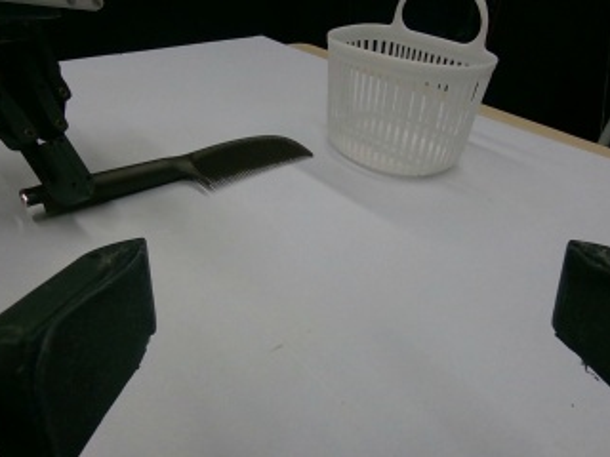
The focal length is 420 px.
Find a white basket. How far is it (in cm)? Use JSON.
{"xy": [408, 77], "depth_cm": 29.5}
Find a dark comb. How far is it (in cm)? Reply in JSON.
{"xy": [229, 160], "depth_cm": 34.4}
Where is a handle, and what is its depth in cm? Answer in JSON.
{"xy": [479, 42], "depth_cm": 33.3}
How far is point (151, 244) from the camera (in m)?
0.261
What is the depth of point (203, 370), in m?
0.192
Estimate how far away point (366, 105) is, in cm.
32.8
